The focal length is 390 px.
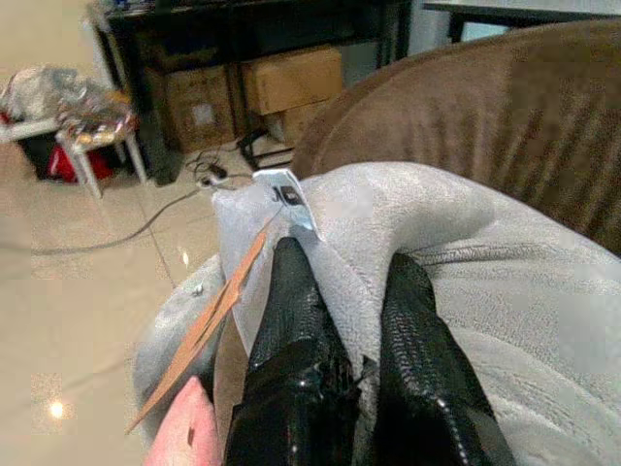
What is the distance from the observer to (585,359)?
8.1cm

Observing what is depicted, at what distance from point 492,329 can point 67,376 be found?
3.705 ft

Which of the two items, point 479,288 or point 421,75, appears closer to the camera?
point 479,288

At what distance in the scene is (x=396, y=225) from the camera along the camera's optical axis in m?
0.081

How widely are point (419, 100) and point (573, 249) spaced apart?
1.737 ft

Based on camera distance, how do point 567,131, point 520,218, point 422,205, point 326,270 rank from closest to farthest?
point 326,270, point 422,205, point 520,218, point 567,131

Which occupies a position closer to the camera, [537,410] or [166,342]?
[537,410]

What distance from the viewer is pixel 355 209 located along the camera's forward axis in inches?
3.17

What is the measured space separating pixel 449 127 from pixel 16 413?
1.085 metres

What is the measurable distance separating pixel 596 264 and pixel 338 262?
0.074 meters

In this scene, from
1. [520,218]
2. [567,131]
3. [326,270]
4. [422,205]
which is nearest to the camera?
[326,270]

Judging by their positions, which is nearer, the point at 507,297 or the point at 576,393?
the point at 576,393

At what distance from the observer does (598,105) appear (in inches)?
19.70

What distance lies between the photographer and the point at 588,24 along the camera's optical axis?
548 mm

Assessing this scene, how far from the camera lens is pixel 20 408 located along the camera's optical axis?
0.904 meters

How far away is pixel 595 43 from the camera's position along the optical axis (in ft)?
1.711

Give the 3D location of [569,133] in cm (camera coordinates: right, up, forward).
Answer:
(34.1, 12.5, 51.8)

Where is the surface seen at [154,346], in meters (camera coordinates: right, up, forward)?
(-0.210, -0.159, 0.532)

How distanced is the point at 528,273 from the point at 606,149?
0.513 m

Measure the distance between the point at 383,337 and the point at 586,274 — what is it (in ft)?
0.221

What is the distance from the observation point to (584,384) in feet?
0.254

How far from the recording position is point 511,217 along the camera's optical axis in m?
0.115

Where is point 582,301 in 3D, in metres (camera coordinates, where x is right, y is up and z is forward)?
(0.063, -0.017, 0.091)
